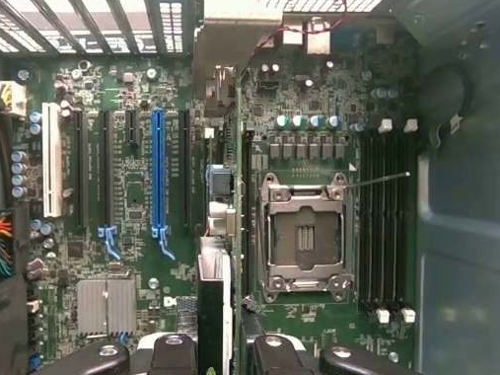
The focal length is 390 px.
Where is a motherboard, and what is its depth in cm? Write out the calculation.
Pixel: (288, 165)
Edge pixels: (16, 197), (414, 197)
Span in the image = 414 - 16 = 398 px
True span ≈ 31.7 cm
Distance = focal length * true span / span in the image = 390 * 31.7 / 398 = 31.1 cm
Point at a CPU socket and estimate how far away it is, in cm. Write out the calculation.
Pixel: (303, 220)
Edge pixels: (304, 185), (305, 291)
Span in the image = sqrt((305 - 304)^2 + (291 - 185)^2) = 106 px
True span ≈ 8.4 cm
Distance = focal length * true span / span in the image = 390 * 8.4 / 106 = 30.9 cm
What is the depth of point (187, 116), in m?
0.300
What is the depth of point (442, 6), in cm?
22.3
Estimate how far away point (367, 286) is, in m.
0.310
